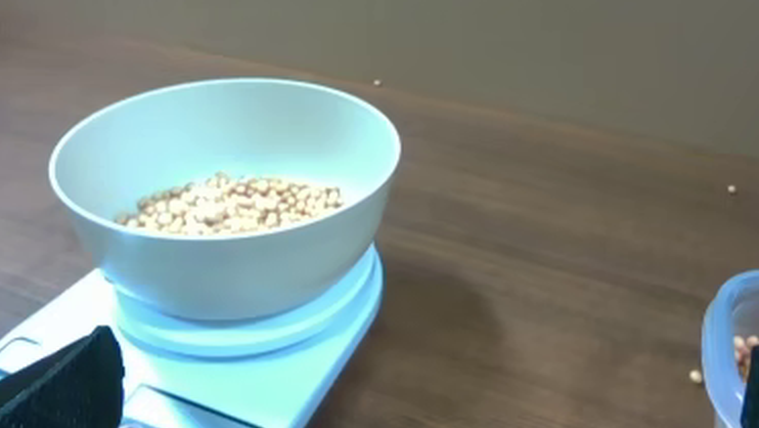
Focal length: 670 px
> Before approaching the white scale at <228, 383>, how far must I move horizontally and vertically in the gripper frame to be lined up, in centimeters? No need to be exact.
10 centimeters left, then 16 centimeters down
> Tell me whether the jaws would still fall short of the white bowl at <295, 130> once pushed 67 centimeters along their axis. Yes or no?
No
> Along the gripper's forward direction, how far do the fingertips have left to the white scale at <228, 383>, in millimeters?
About 150 millimeters
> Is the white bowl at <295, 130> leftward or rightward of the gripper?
Left
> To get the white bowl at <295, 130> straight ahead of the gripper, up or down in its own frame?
Down
